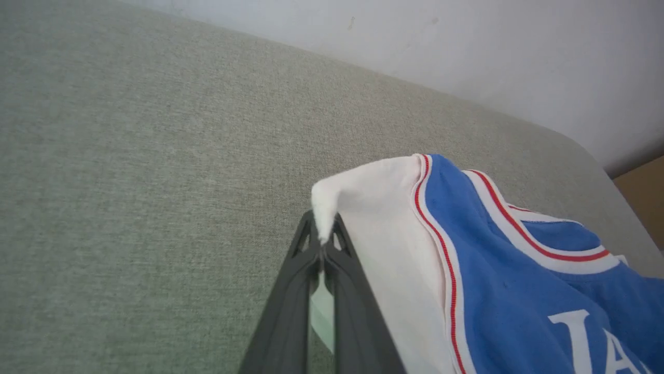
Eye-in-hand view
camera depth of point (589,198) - 0.340 m
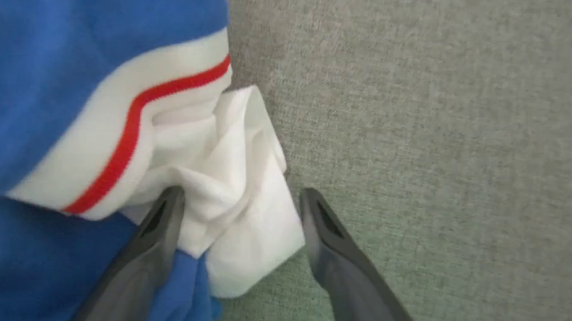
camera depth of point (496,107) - 0.135 m
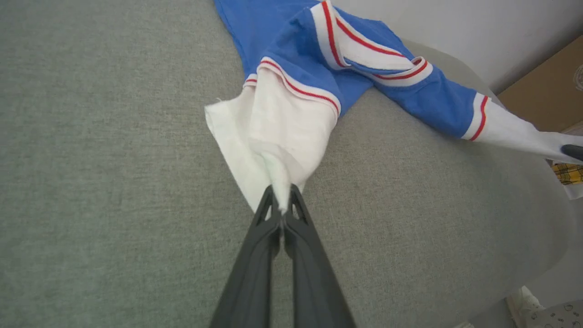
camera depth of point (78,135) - 0.142 m
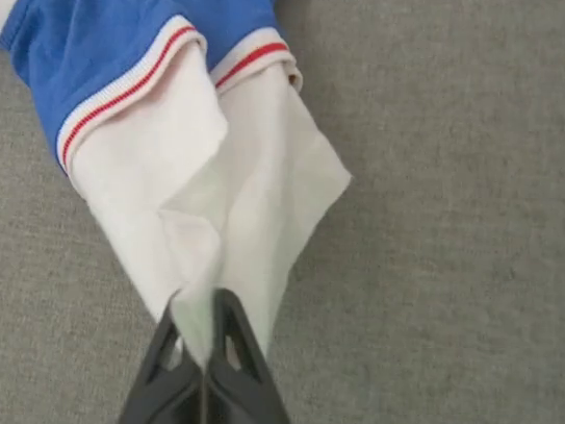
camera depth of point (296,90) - 0.173 m
